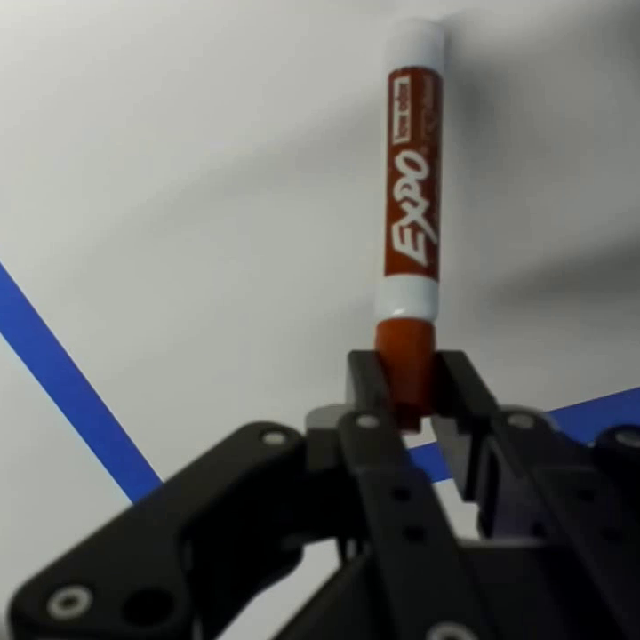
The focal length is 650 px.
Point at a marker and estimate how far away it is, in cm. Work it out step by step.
Location: (412, 130)
Endpoints: (385, 224), (438, 225)
Apparent size = √((438 - 385)² + (225 - 224)²) = 53 px
Physical size ≈ 1.4 cm
Distance from the camera = focal length × physical size / apparent size = 650 × 1.4 / 53 = 17.2 cm
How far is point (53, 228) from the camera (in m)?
0.267
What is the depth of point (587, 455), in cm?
12.1
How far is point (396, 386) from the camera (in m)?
0.161
